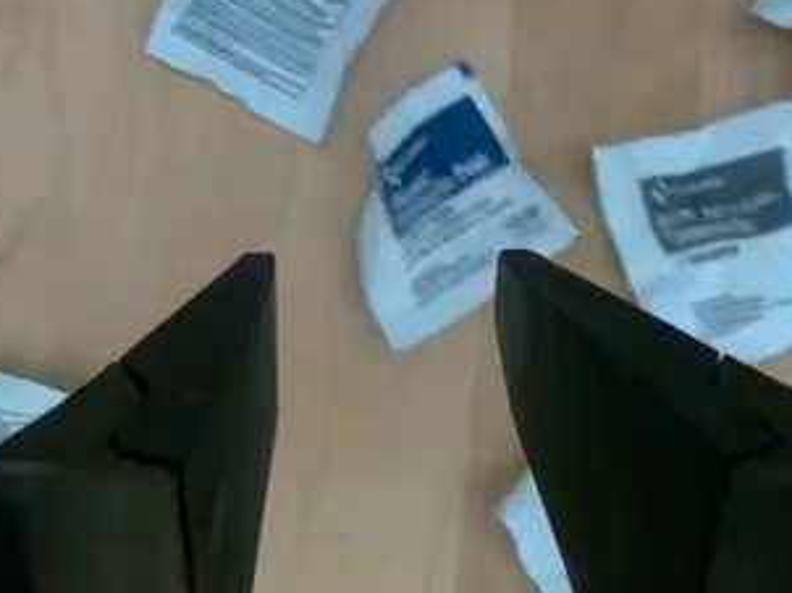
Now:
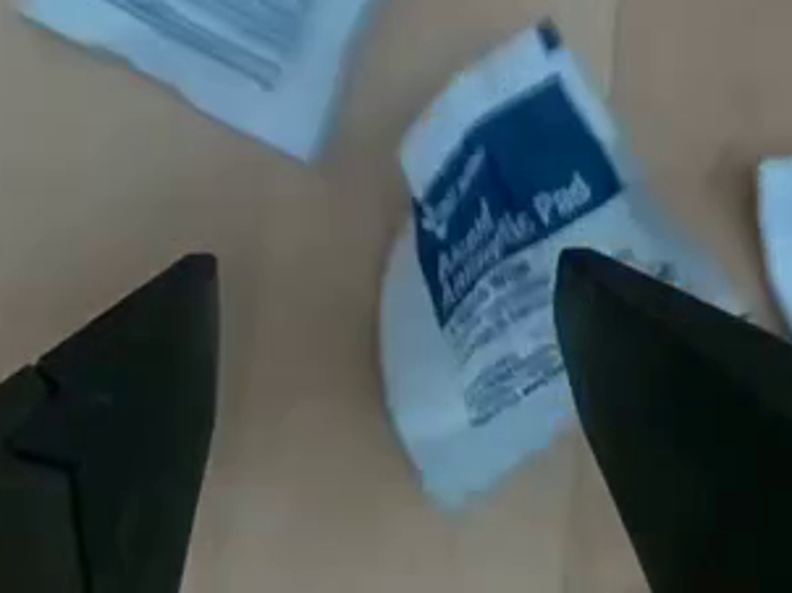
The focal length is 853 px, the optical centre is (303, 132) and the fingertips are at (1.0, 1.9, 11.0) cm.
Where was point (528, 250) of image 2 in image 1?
[452, 199]
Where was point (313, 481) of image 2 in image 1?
[318, 339]
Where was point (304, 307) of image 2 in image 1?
[314, 232]
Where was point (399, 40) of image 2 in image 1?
[374, 70]
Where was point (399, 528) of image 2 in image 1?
[371, 369]
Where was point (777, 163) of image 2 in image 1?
[603, 149]
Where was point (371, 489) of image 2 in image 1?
[351, 348]
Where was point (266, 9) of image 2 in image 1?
[294, 53]
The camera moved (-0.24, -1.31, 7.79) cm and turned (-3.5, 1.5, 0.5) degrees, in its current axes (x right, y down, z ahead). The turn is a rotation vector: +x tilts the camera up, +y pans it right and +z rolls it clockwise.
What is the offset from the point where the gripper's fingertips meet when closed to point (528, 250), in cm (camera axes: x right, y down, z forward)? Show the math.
Same point in image 1: (452, 199)
Lens distortion: small
Without the rotation = (452, 199) rotated by (3.5, -1.5, -0.5) degrees = (429, 145)
Disparity in y = 145 - 250 = -105 px
Pixels from centre = 145 - 132 = 13 px
Depth = (focal length * move down - pixels from centre * move ahead) / disparity = (853 * (-1.31) - 13 * 7.79) / (-105) = (-1117.43 - 101.27) / (-105) = -1218.7 / (-105) = 11.6 cm
Right of the camera = (x - centre x) * depth / focal length = (528 - 303) * 11.6 / 853 = 3.1 cm
Down from the camera = (y - centre y) * depth / focal length = (250 - 132) * 11.6 / 853 = 1.6 cm
From the fingertips = (right, down, depth) - fingertips = (3.1, 1.6, 11.6) - (1.0, 1.9, 11.0) = (2.1, -0.3, 0.6) cm
Between the fingers? maybe
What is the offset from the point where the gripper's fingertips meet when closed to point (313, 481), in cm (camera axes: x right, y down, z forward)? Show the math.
Same point in image 1: (318, 339)
Lens distortion: small
Without the rotation = (318, 339) rotated by (3.5, -1.5, -0.5) degrees = (297, 284)
Disparity in y = 284 - 481 = -197 px
Pixels from centre = 284 - 132 = 152 px
Depth = (focal length * move down - pixels from centre * move ahead) / disparity = (853 * (-1.31) - 152 * 7.79) / (-197) = (-1117.43 - 1184.08) / (-197) = -2301.51 / (-197) = 11.7 cm
Right of the camera = (x - centre x) * depth / focal length = (313 - 303) * 11.7 / 853 = 0.1 cm
Down from the camera = (y - centre y) * depth / focal length = (481 - 132) * 11.7 / 853 = 4.8 cm
From the fingertips = (right, down, depth) - fingertips = (0.1, 4.8, 11.7) - (1.0, 1.9, 11.0) = (-0.9, 2.9, 0.7) cm
Between the fingers? no
